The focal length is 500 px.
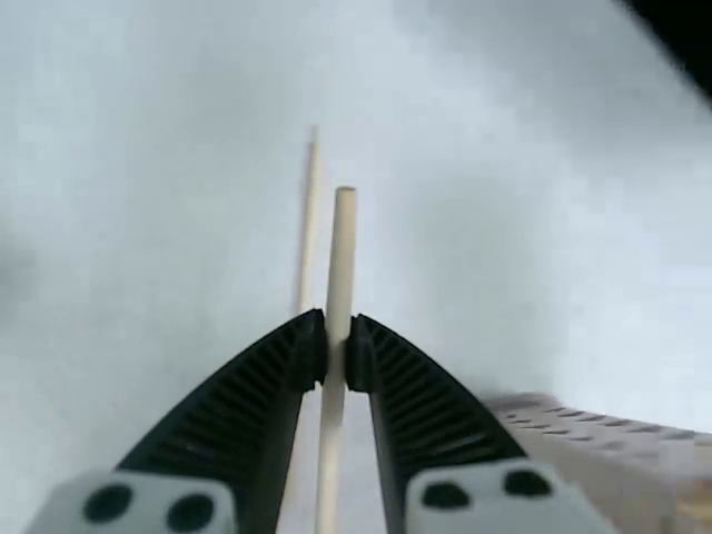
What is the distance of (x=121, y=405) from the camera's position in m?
0.245

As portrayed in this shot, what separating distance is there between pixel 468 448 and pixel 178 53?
26.5 cm

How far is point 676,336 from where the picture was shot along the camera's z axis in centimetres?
28.8

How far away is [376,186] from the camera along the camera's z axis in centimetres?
27.7

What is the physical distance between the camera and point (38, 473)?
236 millimetres

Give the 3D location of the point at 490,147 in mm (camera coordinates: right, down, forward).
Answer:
(70, -69, 287)

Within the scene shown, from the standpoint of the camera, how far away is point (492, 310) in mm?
275

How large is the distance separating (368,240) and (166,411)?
0.437 ft

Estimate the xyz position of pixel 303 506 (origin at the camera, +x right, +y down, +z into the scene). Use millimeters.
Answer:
(-32, 118, 249)

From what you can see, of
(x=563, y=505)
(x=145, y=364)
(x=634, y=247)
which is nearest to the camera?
(x=563, y=505)

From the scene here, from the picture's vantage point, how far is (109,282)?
25.3cm

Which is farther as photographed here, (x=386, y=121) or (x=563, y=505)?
(x=386, y=121)

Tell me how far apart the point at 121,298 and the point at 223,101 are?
11.6 centimetres

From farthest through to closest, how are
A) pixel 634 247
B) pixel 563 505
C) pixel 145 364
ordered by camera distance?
1. pixel 634 247
2. pixel 145 364
3. pixel 563 505

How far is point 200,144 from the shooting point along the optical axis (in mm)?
269

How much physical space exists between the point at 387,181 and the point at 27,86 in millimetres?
195

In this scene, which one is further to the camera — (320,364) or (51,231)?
(51,231)

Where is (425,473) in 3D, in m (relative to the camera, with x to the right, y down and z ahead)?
(0.009, 0.033, 0.082)

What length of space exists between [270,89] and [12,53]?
13.5 cm

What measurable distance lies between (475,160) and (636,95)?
11.1 centimetres

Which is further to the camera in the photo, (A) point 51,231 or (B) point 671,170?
(B) point 671,170

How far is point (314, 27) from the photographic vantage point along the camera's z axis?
0.283 metres

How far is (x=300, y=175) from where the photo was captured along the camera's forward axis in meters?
0.273
